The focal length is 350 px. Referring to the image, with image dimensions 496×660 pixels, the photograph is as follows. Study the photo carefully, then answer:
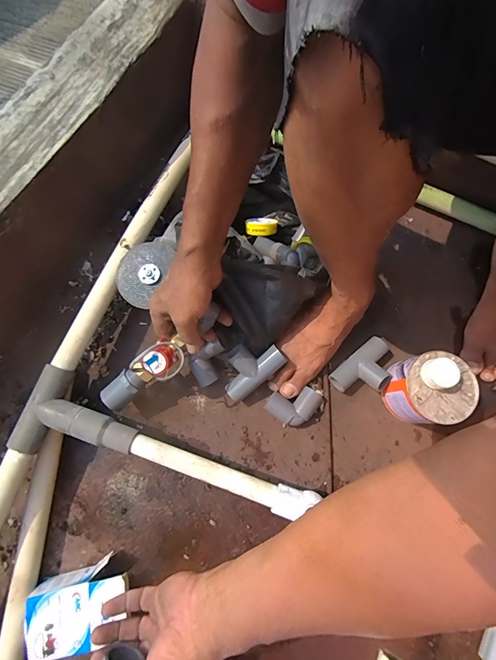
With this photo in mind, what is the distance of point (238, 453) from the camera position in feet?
1.776

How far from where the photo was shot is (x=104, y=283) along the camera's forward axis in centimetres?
52.6

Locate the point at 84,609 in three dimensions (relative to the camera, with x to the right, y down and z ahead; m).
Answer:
(-0.207, 0.355, 0.448)

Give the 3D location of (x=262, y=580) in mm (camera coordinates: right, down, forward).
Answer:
(12, 205, 288)

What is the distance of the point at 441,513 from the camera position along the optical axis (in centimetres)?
21.8

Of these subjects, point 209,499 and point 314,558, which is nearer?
point 314,558

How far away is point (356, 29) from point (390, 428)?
522 millimetres

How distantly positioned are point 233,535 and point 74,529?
0.753 feet

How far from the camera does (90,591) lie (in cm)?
45.4

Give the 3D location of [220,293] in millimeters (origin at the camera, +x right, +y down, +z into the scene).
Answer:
(-39, -52, 500)

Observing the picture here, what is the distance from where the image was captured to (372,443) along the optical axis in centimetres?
55.3

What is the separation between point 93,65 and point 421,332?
654 millimetres

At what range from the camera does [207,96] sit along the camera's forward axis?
341 mm

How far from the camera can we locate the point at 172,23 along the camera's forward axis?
21.01 inches

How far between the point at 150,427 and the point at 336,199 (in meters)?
0.427

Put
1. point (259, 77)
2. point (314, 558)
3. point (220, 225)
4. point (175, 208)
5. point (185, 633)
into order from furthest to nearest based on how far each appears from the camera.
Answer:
point (175, 208)
point (220, 225)
point (259, 77)
point (185, 633)
point (314, 558)

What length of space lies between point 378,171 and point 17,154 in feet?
1.496

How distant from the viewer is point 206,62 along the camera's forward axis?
329 mm

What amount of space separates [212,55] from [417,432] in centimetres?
56.6

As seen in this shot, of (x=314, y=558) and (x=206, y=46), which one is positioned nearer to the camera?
(x=314, y=558)

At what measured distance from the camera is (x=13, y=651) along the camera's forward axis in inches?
17.73

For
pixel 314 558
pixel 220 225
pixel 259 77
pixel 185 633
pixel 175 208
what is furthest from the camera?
pixel 175 208

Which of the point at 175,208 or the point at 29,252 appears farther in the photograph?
the point at 175,208
